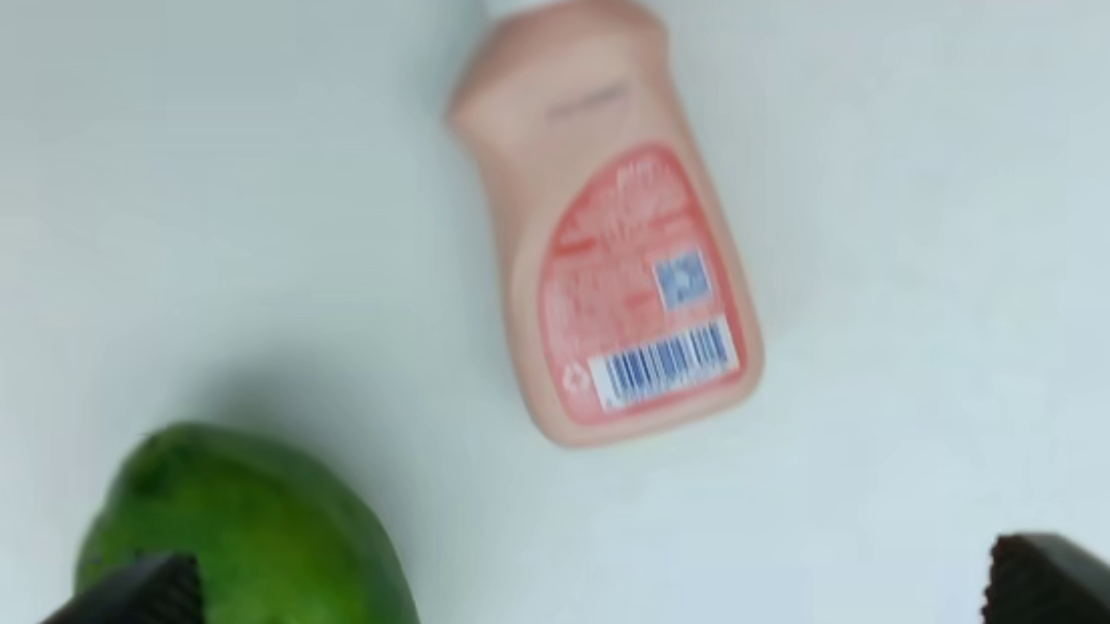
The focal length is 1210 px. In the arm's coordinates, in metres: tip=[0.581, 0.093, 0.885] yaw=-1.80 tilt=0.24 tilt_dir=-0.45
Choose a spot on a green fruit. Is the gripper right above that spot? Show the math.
Green fruit: at (308, 604)
Going straight down, the gripper lands at: (541, 324)
Error right in the image ≈ -0.045 m
Error up in the image ≈ -0.048 m
Image right, in the arm's axes = (cos(yaw), sin(yaw)) = (cos(-1.80), sin(-1.80)) = (-0.227, -0.974)
Image up, in the arm's axes = (-sin(yaw), cos(yaw)) = (0.974, -0.227)
Move = error right × image right + error up × image up = -0.045 × (-0.227, -0.974) + (-0.048) × (0.974, -0.227) = (-0.037, 0.055) m
New position = tip + move = (0.581, 0.093) + (-0.037, 0.055) = (0.544, 0.148) m
Length of the move = √((-0.037)² + 0.055²) = 0.066 m
Lined up (within 0.02 m)? 0.066 ≥ 0.02, so no
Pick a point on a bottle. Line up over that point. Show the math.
Bottle: at (635, 336)
Going straight down, the gripper lands at: (541, 324)
Error right in the image ≈ 0.019 m
Error up in the image ≈ -0.002 m
Image right, in the arm's axes = (cos(yaw), sin(yaw)) = (cos(-1.80), sin(-1.80)) = (-0.227, -0.974)
Image up, in the arm's axes = (-sin(yaw), cos(yaw)) = (0.974, -0.227)
Move = error right × image right + error up × image up = 0.019 × (-0.227, -0.974) + (-0.002) × (0.974, -0.227) = (-0.006, -0.018) m
New position = tip + move = (0.581, 0.093) + (-0.006, -0.018) = (0.575, 0.075) m
Length of the move = √((-0.006)² + (-0.018)²) = 0.019 m
Lined up already (within 0.02 m)? 0.019 < 0.02, so yes
